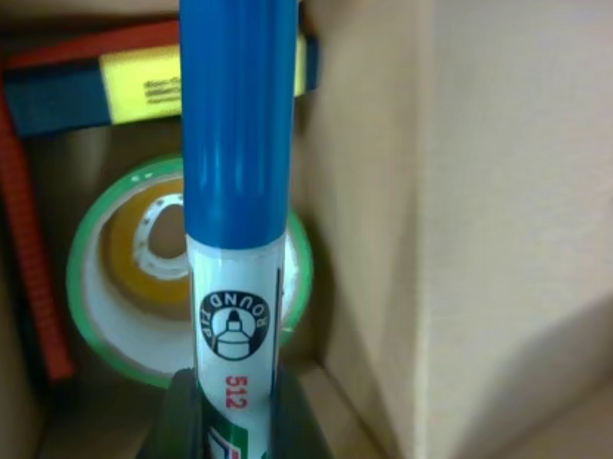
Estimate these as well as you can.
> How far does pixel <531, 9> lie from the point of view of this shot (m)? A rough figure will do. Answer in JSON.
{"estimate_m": 0.16}
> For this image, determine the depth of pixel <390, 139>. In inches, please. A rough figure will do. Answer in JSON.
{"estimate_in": 7}
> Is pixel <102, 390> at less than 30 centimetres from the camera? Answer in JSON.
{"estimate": true}
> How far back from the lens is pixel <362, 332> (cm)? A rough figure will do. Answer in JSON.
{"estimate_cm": 20}
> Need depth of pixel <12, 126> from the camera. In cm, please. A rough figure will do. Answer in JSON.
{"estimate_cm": 16}
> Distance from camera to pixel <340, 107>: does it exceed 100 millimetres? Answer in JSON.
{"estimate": true}
